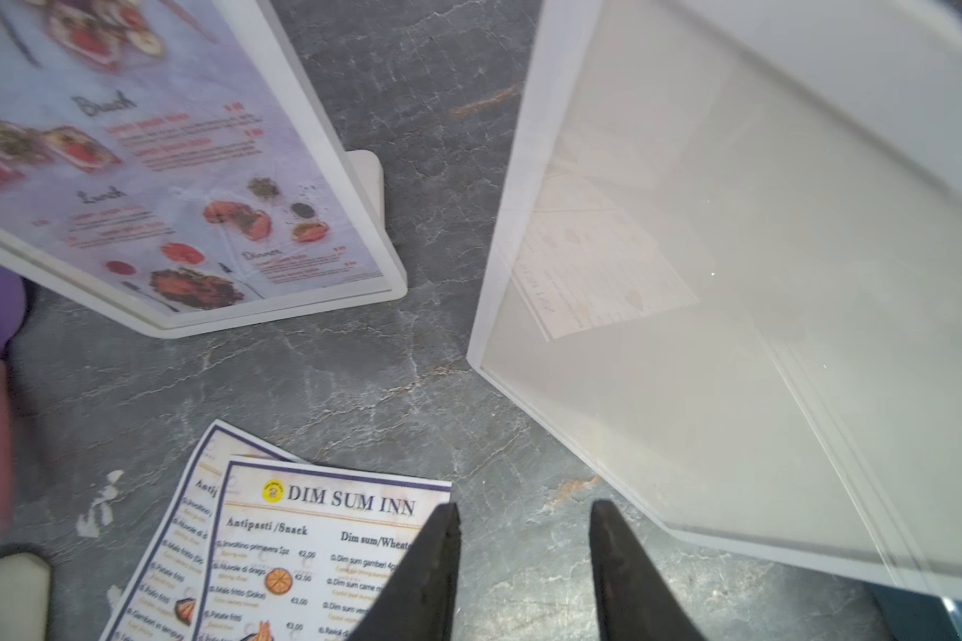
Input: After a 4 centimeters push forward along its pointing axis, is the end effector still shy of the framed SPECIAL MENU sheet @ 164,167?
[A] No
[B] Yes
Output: B
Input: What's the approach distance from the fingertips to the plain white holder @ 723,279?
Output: 0.5 inches
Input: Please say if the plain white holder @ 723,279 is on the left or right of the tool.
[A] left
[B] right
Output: B
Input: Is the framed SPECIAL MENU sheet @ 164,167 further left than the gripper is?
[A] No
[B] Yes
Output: B
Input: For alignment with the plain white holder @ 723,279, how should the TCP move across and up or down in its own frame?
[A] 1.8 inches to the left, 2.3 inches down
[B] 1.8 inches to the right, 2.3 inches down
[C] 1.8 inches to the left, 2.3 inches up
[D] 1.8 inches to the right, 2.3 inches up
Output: D
